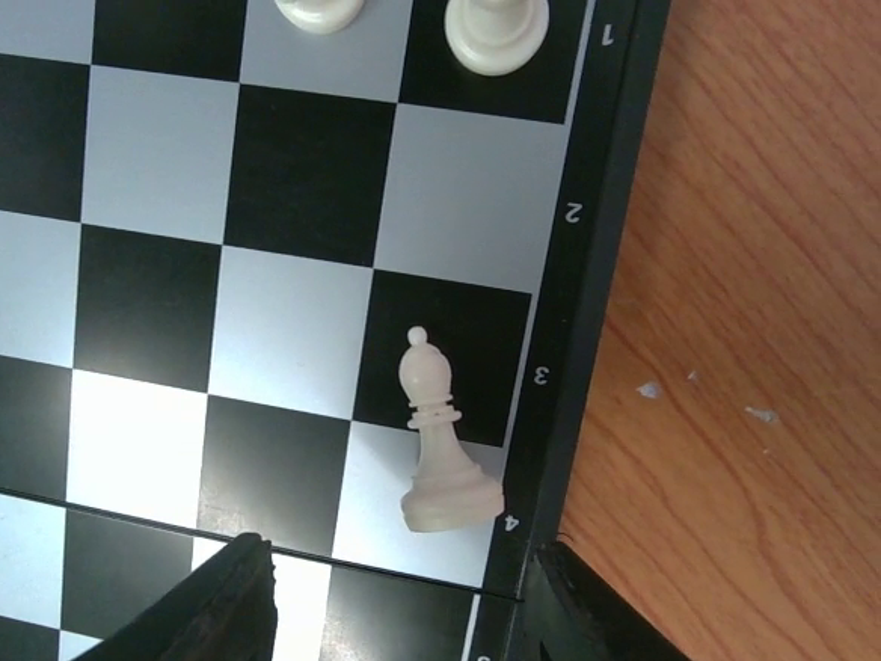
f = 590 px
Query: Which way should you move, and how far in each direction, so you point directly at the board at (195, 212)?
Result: Jog 4.3 centimetres to the left and 4.7 centimetres up.
